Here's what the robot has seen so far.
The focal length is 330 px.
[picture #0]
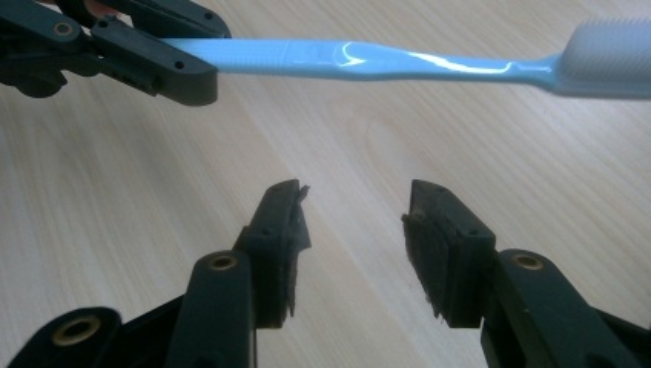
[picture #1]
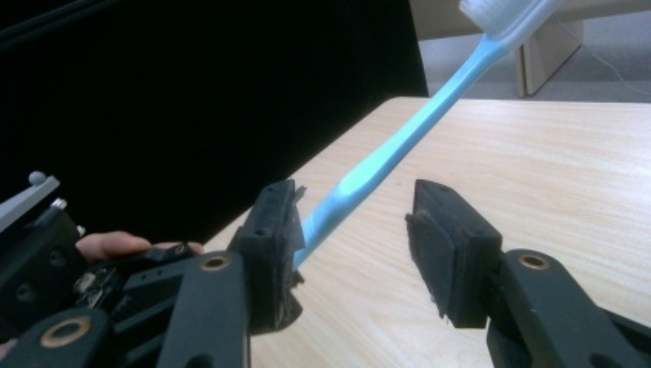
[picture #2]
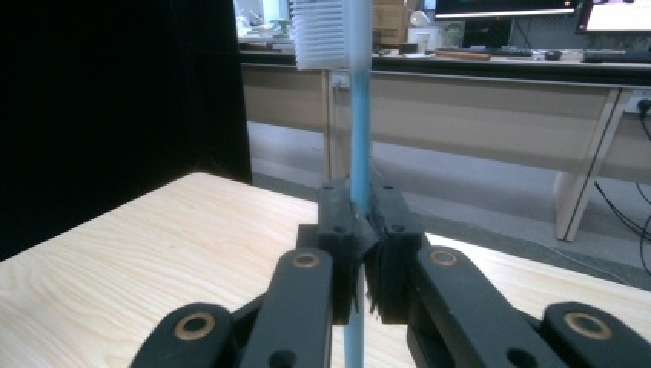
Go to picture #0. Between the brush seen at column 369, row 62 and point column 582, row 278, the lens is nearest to the brush seen at column 369, row 62.
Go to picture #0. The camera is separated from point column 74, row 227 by 201 millimetres.
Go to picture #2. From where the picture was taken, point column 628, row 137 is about 1183 millimetres away.
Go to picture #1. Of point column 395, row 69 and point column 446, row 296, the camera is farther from point column 395, row 69.
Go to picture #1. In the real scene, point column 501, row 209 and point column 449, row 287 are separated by 279 millimetres, point to point.
